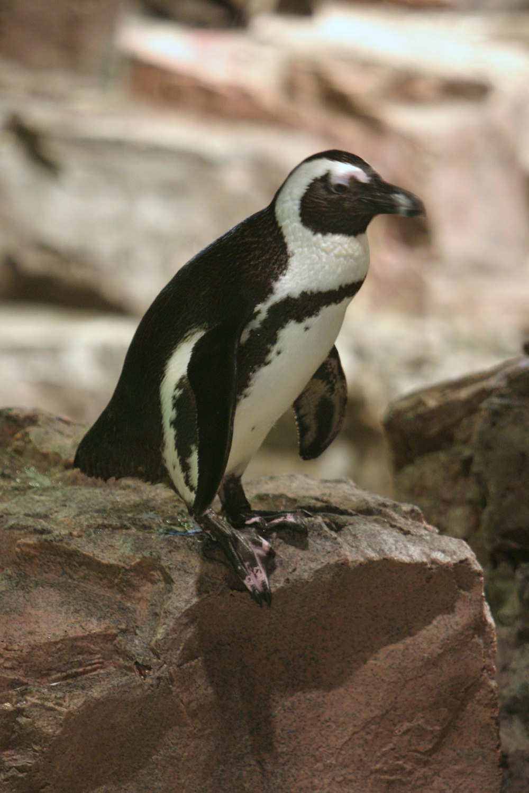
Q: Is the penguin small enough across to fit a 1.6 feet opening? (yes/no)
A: Yes
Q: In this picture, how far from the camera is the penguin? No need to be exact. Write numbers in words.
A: Four feet
